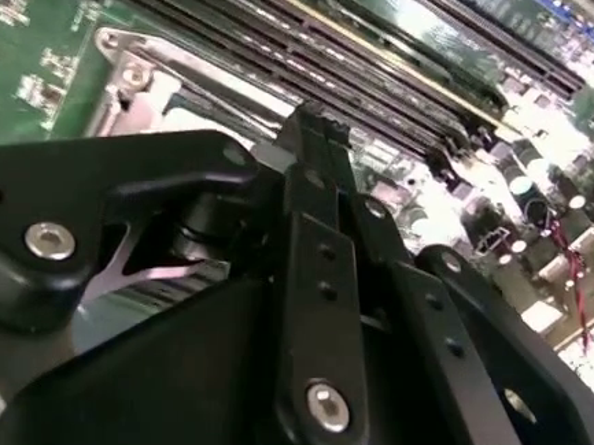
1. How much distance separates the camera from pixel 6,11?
0.168 m
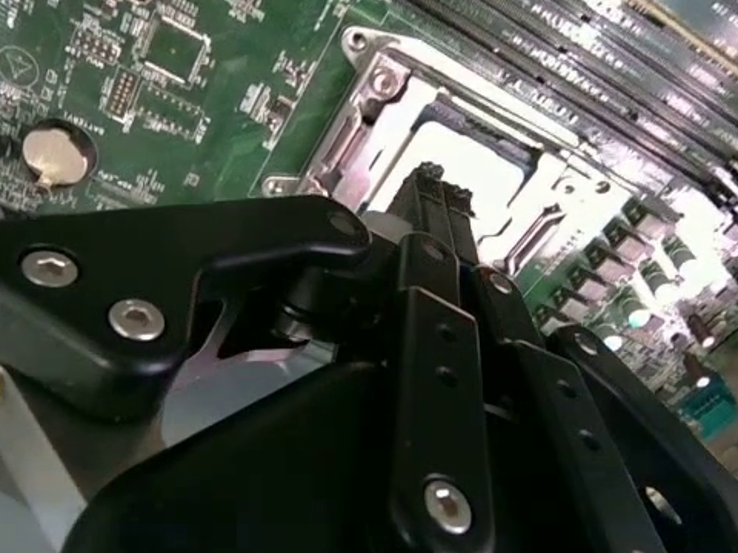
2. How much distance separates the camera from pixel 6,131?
0.194 m
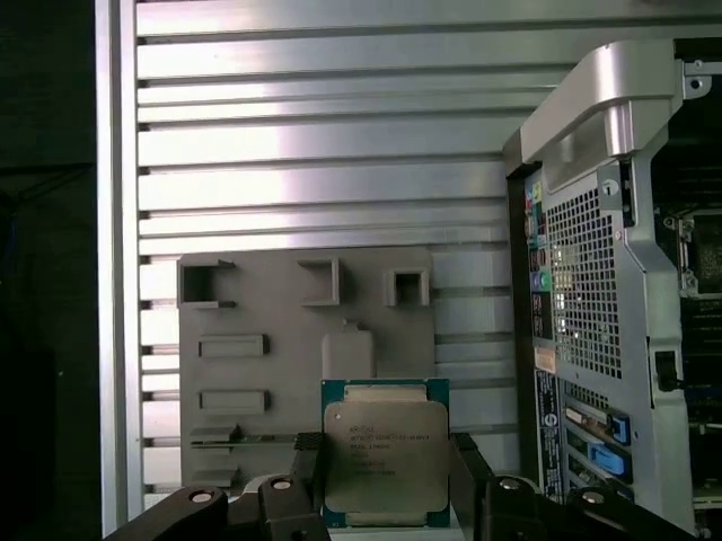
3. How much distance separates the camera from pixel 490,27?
0.402 m
